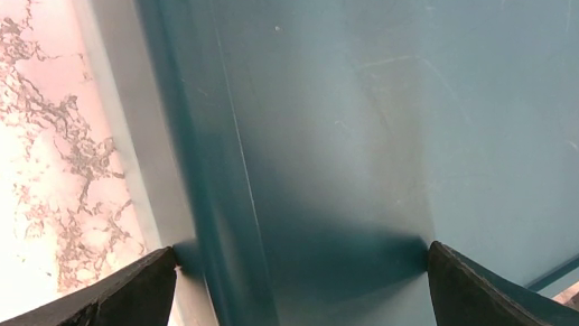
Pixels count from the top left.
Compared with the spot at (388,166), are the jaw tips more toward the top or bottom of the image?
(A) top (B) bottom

B

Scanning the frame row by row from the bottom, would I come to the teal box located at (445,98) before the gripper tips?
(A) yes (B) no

B

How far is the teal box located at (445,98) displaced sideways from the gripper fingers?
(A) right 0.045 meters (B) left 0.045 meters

A

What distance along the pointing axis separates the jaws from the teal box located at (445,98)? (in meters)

0.030 meters.

